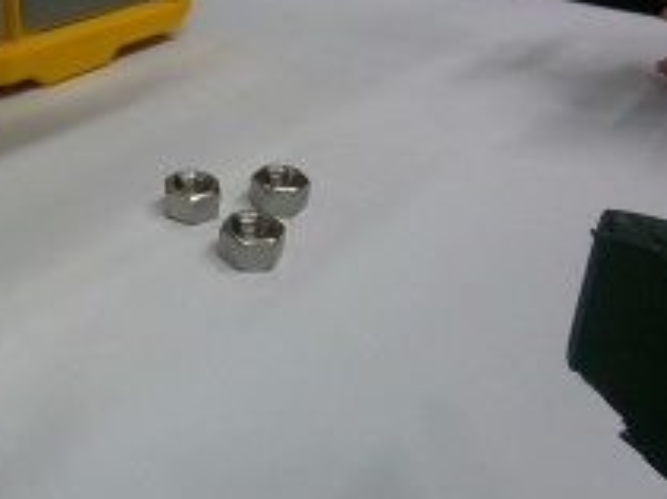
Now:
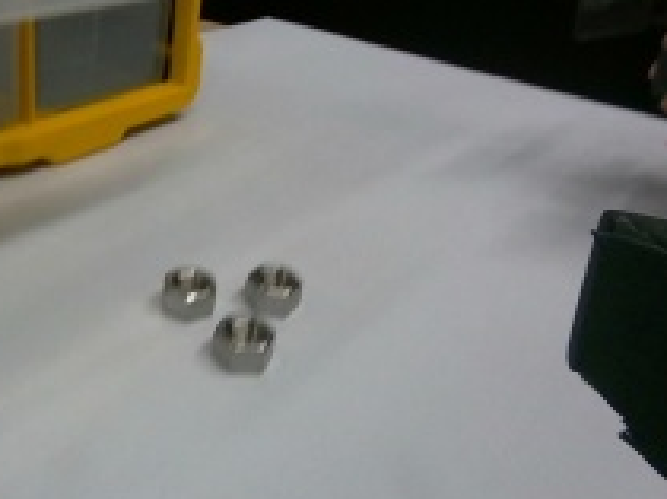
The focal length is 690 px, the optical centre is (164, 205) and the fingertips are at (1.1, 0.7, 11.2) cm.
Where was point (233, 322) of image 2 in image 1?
[240, 218]
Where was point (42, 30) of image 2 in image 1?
out of view
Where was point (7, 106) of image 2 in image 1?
out of view
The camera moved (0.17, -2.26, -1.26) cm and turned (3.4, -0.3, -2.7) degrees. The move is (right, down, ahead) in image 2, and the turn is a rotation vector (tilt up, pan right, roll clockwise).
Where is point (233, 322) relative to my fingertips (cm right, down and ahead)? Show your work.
Same point in image 1: (240, 218)
Lens distortion: small
Corrected for the turn = (240, 218) rotated by (-3.4, 0.3, 2.7) degrees = (242, 263)
Disparity in y = 263 − 322 = -59 px
Pixels from centre = 263 − 205 = 58 px
Depth = (focal length × move down − pixels from centre × move ahead) ÷ disparity = (690 × (-2.26) − 58 × (-1.26)) ÷ (-59) = (-1559.4 − (-73.08)) ÷ (-59) = -1486.32 ÷ (-59) = 25.2 cm
Right of the camera = (x − centre x) × depth ÷ focal length = (233 − 164) × 25.2 ÷ 690 = 2.5 cm
Down from the camera = (y − centre y) × depth ÷ focal length = (322 − 205) × 25.2 ÷ 690 = 4.3 cm
Offset = (right, down, depth) − fingertips = (2.5, 4.3, 25.2) − (1.1, 0.7, 11.2) = (1.4, 3.6, 14.0) cm
Between the fingers? no
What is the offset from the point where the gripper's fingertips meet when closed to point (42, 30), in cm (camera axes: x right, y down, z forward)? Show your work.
Same point in image 1: out of view, so can't triangulate
Depth ≈ 35.4 cm
Right of the camera = (x − centre x) × depth ÷ focal length = (42 − 164) × 35.4 ÷ 690 = -6.3 cm
Down from the camera = (y − centre y) × depth ÷ focal length = (30 − 205) × 35.4 ÷ 690 = -9.0 cm
Offset = (right, down, depth) − fingertips = (-6.3, -9.0, 35.4) − (1.1, 0.7, 11.2) = (-7.4, -9.7, 24.2) cm
Between the fingers? no
